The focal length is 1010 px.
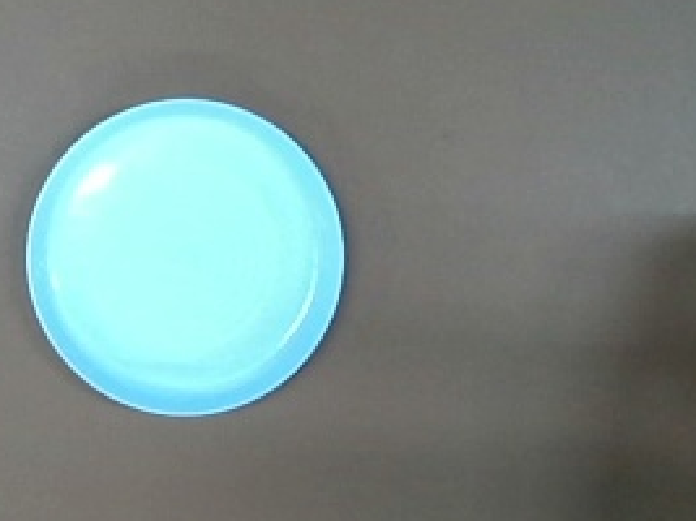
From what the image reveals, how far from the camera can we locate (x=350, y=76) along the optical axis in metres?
0.615

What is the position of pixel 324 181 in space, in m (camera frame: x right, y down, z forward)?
(-0.015, -0.046, 0.599)

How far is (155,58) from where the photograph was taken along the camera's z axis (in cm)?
59.5

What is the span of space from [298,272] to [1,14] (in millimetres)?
233

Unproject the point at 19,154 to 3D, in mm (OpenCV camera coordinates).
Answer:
(-195, -63, 584)

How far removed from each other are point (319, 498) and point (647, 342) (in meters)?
0.222

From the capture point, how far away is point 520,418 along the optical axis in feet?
2.107

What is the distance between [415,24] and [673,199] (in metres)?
0.189

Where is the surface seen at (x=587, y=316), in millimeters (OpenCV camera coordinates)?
(143, 35, 646)

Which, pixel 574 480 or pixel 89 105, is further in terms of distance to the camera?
pixel 574 480

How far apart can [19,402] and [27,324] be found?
48 millimetres

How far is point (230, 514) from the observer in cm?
61.5

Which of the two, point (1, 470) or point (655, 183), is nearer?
point (1, 470)

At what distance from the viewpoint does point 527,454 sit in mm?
644

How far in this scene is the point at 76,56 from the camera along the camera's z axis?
0.587 meters

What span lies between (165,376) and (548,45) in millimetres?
302

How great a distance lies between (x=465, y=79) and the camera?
2.054 feet

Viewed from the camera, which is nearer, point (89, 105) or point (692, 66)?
point (89, 105)

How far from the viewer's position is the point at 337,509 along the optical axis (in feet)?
2.054

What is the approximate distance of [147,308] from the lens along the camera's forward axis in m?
0.596

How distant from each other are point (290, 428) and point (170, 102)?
209 millimetres
